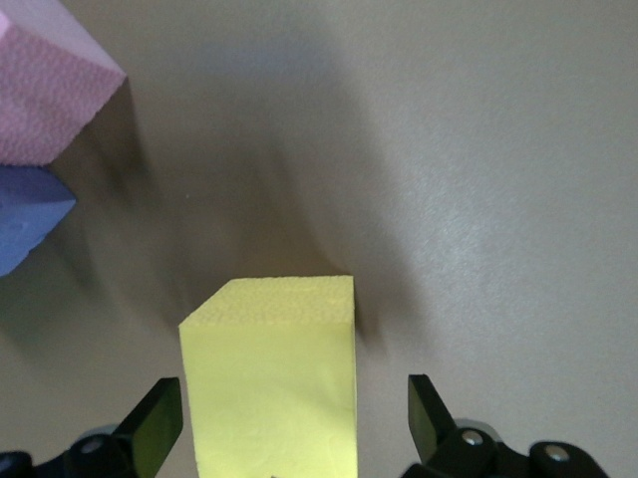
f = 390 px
Query: Should a gripper that must stay clear of the pink block near (x=58, y=77) avoid moving left from the yellow block near (x=269, y=344), as seen by the camera?
Result: Yes.
Query: To tow the pink block near (x=58, y=77) toward the nearer side edge of the picture, do you pull it left?
Result: Yes.
Query: In a swap of the light blue block near (x=36, y=201) and the yellow block near (x=269, y=344), is the light blue block near (x=36, y=201)'s trip across the image toward the right or left?
Result: Right.
